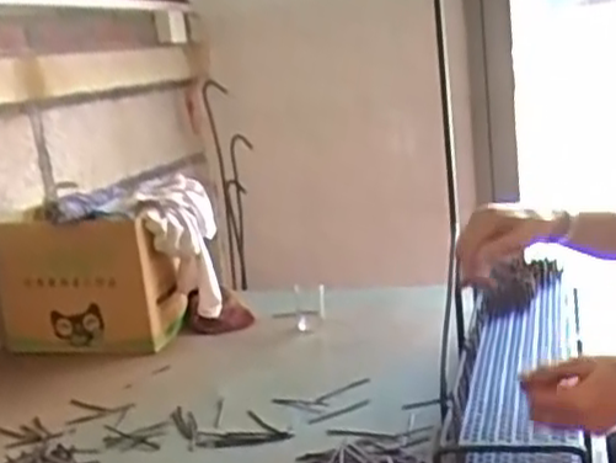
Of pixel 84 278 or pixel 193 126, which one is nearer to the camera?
pixel 84 278

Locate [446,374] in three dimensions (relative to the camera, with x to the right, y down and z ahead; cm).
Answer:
(17.7, 18.2, 106.9)

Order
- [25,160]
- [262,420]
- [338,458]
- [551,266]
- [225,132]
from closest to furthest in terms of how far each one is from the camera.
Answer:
[338,458], [262,420], [551,266], [25,160], [225,132]

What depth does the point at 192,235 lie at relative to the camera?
1.553 metres

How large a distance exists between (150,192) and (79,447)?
0.518 meters

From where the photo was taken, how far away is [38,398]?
1361 mm

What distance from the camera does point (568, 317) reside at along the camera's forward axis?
1.542 m

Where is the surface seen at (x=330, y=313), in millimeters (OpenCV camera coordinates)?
(40, 149, 1534)

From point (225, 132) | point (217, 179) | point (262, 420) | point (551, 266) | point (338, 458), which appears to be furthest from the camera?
point (217, 179)

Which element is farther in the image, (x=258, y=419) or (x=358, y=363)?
(x=358, y=363)

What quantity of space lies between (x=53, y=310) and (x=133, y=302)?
0.530ft

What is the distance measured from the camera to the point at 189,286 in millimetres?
1618

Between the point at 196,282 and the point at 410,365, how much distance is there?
43.3 centimetres

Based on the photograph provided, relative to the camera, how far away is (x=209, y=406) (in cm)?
126.8

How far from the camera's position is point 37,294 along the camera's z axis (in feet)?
5.132

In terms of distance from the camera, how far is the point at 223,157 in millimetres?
2464

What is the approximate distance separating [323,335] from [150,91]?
0.989 metres

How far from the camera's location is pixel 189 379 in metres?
1.360

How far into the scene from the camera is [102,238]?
147.2cm

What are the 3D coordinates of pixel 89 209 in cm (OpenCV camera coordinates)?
(-38.0, -3.7, 147.9)

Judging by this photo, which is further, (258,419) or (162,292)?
(162,292)

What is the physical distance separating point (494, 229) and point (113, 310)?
796 millimetres

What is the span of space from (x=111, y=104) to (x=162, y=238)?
71.9cm
